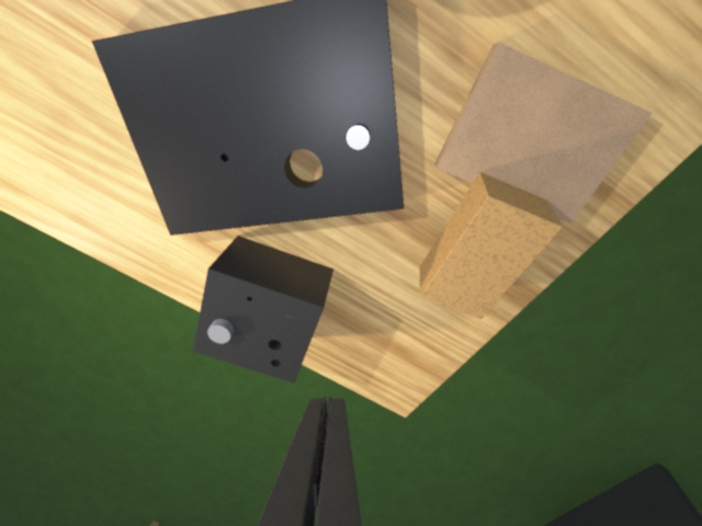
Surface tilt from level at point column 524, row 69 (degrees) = 0°
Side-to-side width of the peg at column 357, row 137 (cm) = 1.4 cm
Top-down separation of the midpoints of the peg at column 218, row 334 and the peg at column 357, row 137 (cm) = 17.3 cm
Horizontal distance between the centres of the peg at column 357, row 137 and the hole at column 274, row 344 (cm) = 16.6 cm
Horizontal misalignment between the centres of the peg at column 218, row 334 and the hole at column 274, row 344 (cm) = 4.2 cm
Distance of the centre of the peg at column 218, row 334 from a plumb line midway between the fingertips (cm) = 12.5 cm
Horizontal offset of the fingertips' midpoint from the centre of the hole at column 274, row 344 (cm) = 10.6 cm
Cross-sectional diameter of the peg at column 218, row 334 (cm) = 1.7 cm
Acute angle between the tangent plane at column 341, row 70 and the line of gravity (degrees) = 90°
